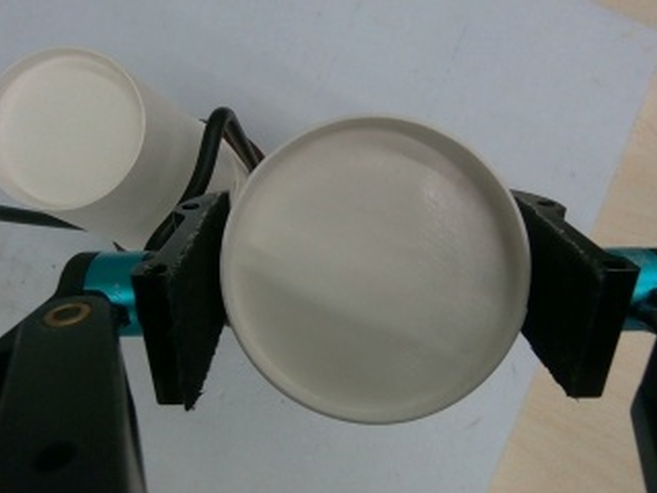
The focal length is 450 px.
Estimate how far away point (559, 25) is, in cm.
28.0
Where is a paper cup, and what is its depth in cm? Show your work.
Location: (87, 144)
Edge pixels: (49, 214), (122, 68)
Span in pixels = √((122 − 49)² + (214 − 68)²) = 163 px
Actual span ≈ 5.1 cm
Distance from the camera = focal length × actual span ÷ span in pixels = 450 × 5.1 ÷ 163 = 14.1 cm
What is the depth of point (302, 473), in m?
0.269
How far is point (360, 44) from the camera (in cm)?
28.3
